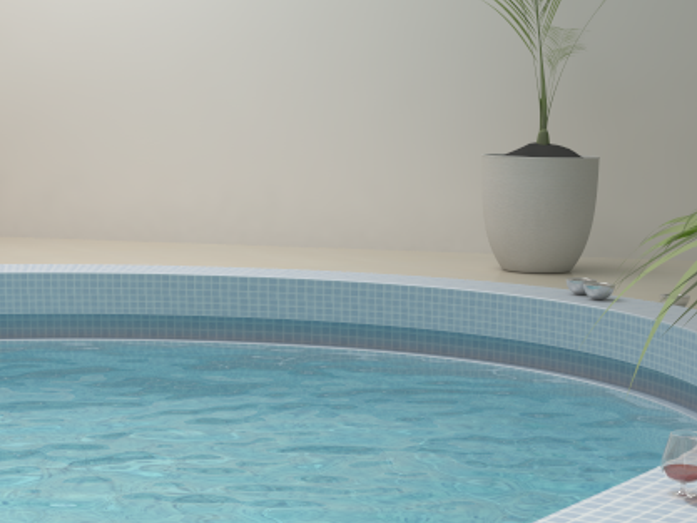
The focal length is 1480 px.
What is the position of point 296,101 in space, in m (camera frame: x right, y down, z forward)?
(-0.32, -1.00, 9.54)

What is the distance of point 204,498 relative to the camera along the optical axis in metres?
4.36

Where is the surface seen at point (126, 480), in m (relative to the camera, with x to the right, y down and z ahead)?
(-0.69, 0.68, 4.58)

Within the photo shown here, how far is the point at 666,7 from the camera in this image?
9.04 metres

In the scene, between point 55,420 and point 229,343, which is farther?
point 229,343

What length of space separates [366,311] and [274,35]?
9.86 ft

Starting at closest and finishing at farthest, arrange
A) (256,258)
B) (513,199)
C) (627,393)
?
(627,393) → (513,199) → (256,258)

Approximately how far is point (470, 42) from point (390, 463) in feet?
16.2

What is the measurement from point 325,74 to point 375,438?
183 inches

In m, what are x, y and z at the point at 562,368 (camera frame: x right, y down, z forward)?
(0.96, 0.48, 6.59)

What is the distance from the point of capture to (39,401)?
579cm

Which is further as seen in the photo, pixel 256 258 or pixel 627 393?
pixel 256 258

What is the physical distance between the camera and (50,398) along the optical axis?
586 cm

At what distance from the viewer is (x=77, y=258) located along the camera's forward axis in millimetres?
8705

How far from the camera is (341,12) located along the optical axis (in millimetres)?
9430

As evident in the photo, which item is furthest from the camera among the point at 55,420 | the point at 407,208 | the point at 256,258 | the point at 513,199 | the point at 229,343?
the point at 407,208

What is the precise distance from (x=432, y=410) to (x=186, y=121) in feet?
14.6

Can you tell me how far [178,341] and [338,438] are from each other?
2.27 metres

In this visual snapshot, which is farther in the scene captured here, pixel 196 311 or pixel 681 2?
pixel 681 2

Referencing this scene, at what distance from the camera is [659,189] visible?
915 cm

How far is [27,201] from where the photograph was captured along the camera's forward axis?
9953mm

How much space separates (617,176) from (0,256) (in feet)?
12.3

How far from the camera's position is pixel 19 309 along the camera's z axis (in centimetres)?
725
